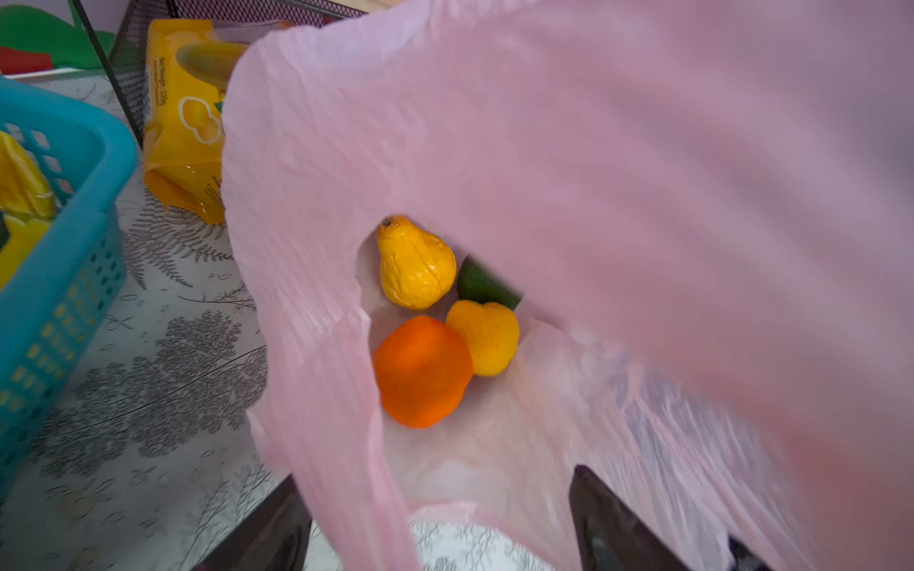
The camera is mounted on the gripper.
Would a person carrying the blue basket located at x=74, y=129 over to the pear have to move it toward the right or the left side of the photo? right
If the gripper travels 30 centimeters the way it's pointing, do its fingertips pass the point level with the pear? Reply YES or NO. YES
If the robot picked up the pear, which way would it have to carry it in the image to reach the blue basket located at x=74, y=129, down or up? up
